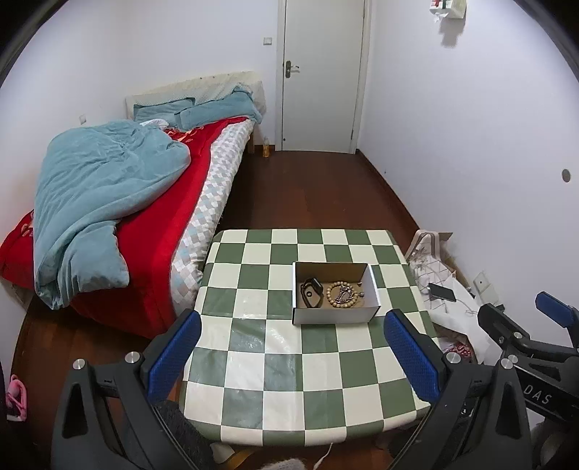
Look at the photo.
- depth of the surface at (306,393)
Tell me briefly.
- 353 mm or so.
- What's the distance to the surface at (206,66) from the camera position? Tell me briefly.
- Around 1588 mm.
- Between the surface at (126,287) and the surface at (160,120), how much farther out is the latter? Tell me briefly.
- About 1042 mm.
- please estimate depth for the surface at (105,184)
Tell me briefly.
- That's 563 mm.
- Does the camera see the surface at (403,246) at a greater distance than the surface at (328,244)?
- Yes
